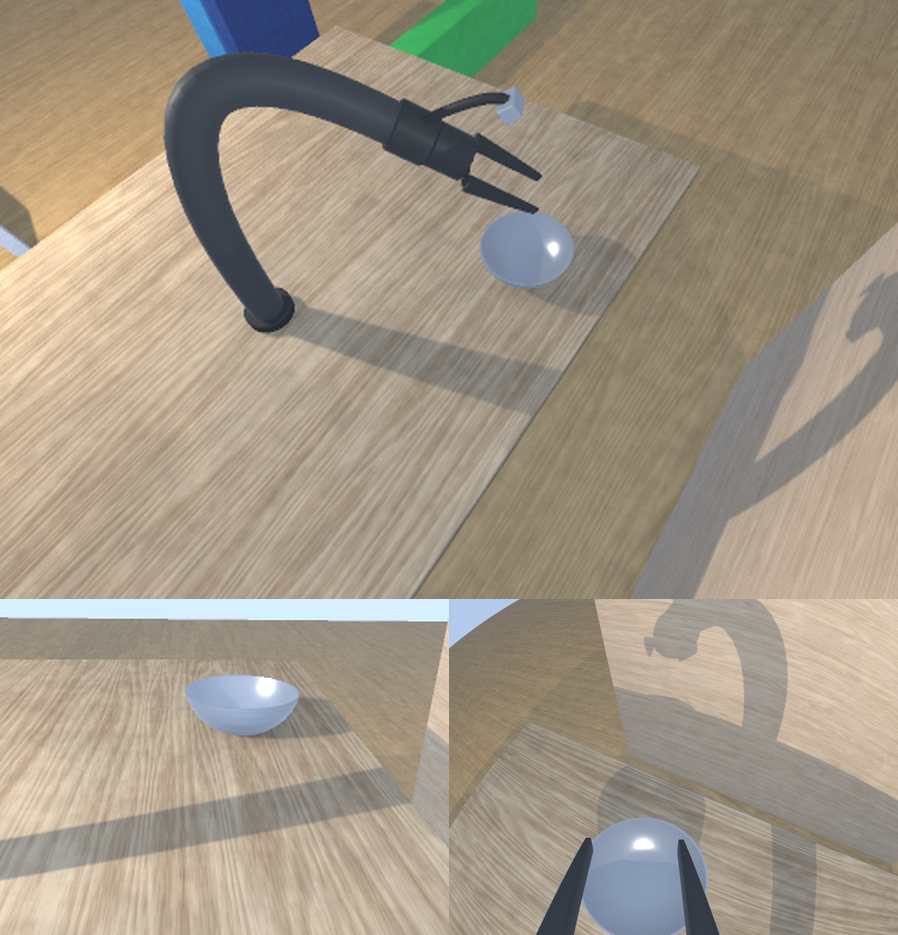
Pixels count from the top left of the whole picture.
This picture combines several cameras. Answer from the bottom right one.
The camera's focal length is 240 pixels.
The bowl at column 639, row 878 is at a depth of 0.321 meters.
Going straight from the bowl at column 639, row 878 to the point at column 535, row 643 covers 2.509 meters.
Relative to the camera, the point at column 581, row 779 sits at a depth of 0.411 meters.
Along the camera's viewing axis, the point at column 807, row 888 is 0.312 meters out.
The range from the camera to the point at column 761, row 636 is 0.448 meters.
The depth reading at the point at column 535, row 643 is 1.899 meters.
